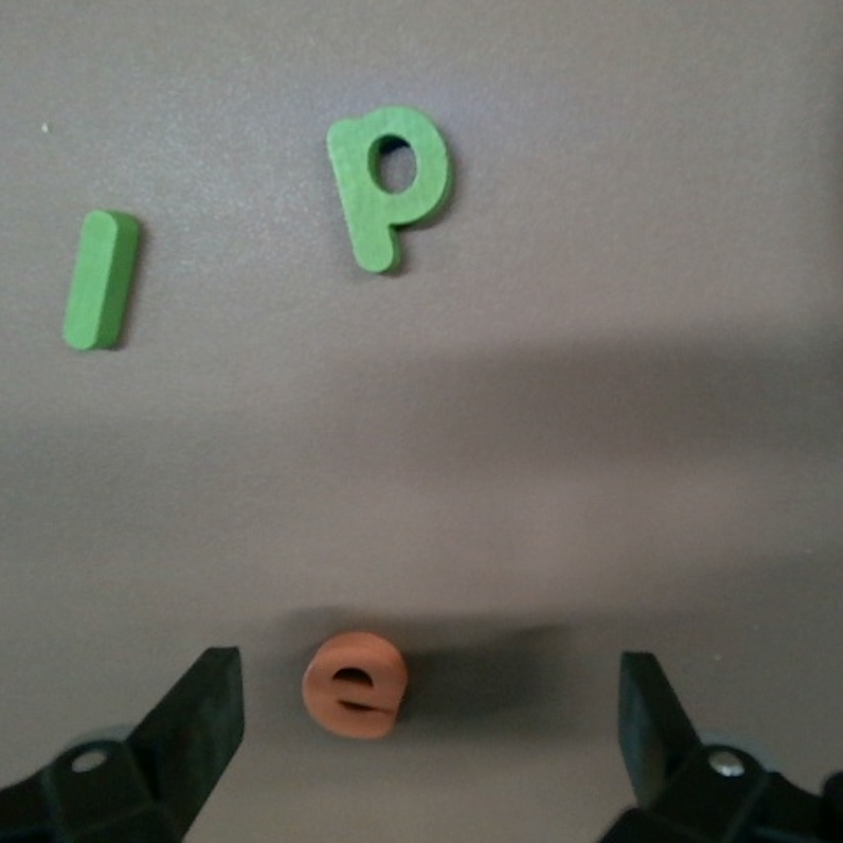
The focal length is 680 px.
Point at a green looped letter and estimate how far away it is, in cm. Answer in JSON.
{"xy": [378, 211], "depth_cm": 14.5}
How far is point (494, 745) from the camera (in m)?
0.179
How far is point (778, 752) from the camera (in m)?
0.174
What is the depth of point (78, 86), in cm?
15.1
